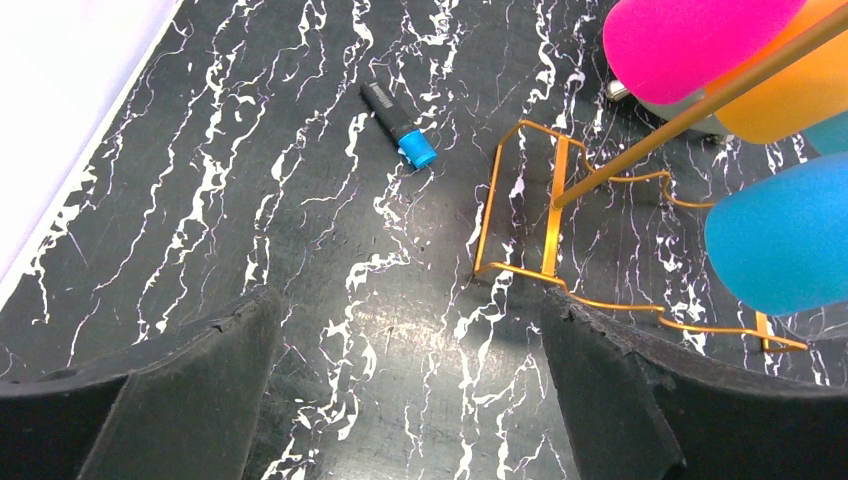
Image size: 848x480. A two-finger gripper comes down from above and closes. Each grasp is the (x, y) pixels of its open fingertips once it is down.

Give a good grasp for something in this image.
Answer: [[376, 134], [413, 116]]

